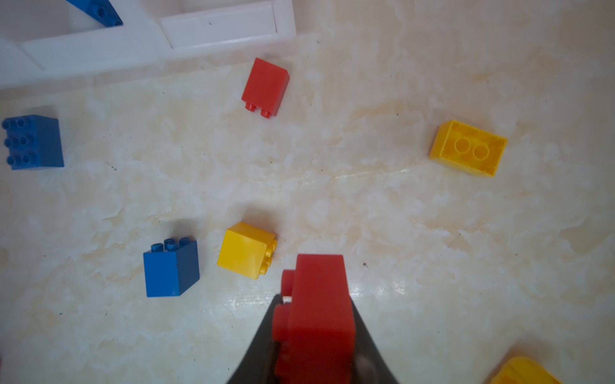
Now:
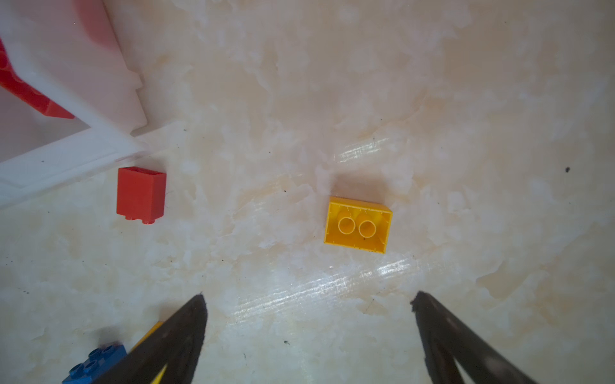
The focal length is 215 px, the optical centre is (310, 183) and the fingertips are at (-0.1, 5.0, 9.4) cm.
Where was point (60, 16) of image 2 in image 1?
out of view
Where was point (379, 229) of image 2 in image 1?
[492, 154]
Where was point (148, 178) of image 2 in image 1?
[282, 71]
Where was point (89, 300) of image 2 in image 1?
[176, 188]
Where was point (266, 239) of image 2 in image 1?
[369, 157]
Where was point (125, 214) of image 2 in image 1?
[247, 102]
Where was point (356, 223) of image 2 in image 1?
[472, 144]
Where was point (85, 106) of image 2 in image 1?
out of view
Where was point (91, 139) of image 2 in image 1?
[265, 11]
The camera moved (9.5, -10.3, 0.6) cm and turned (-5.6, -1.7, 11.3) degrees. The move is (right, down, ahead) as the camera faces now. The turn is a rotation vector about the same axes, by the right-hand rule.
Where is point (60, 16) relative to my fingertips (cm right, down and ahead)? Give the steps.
Same point in image 1: out of view, so can't triangulate
Estimated depth ≈ 13.4 cm
Right of the camera ≈ -15.6 cm
Down from the camera ≈ -9.8 cm
Offset = (right, down, depth) - fingertips = (-15.6, -9.8, 13.4) - (-0.1, 5.0, 9.4) = (-15.5, -14.8, 4.0) cm
Between the fingers? no
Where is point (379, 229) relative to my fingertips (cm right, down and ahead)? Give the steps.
Same point in image 1: (492, 154)
Lens distortion: small
Corrected for the turn = (492, 154) rotated by (5.6, 1.7, -11.3) degrees = (496, 93)
Parallax in y = 93 - 229 = -136 px
Pixels from centre = 93 - 183 = -90 px
Depth = (focal length · move down - pixels from centre · move ahead) / parallax = (215 · (-10.3) - (-90) · 0.6) / (-136) = (-2214.5 - (-54)) / (-136) = -2160.5 / (-136) = 15.9 cm
Right of the camera ≈ 5.1 cm
Down from the camera ≈ 3.2 cm
Offset = (right, down, depth) - fingertips = (5.1, 3.2, 15.9) - (-0.1, 5.0, 9.4) = (5.2, -1.8, 6.5) cm
Between the fingers? no
